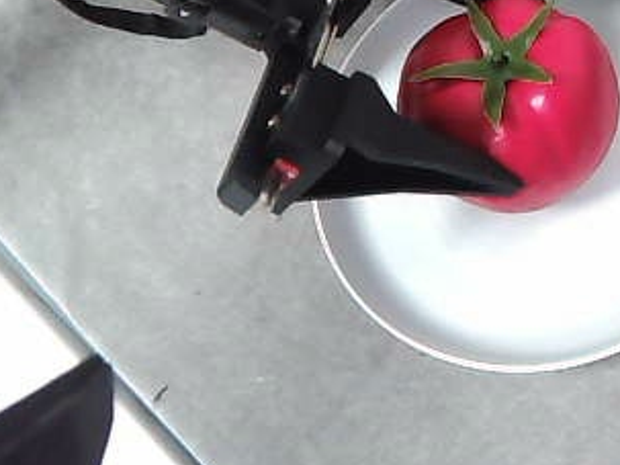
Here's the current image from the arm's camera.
camera depth of the spot at column 483, row 166:
302 millimetres
the red tomato at column 555, row 113 range from camera:
297 millimetres
estimated depth of the spot at column 559, row 44:
301 millimetres
depth of the spot at column 547, row 361:
332 millimetres
depth of the spot at column 228, row 234:
428 millimetres
the spot at column 312, row 275 camera depth:
402 millimetres
